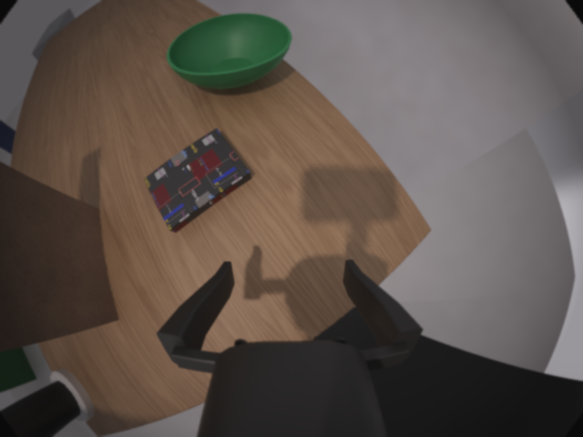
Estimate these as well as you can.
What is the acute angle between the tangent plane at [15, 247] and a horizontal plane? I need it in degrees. 90°.
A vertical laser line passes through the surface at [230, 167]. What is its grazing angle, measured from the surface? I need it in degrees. 90°.
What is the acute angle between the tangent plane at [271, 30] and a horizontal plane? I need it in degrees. 68°.
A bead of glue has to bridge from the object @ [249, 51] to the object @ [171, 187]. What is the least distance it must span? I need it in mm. 50 mm.
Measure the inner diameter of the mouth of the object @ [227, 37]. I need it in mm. 151 mm.
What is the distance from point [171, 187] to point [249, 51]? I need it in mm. 234 mm.
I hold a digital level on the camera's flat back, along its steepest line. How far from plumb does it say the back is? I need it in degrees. 77°.
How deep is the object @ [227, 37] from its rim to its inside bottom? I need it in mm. 61 mm.
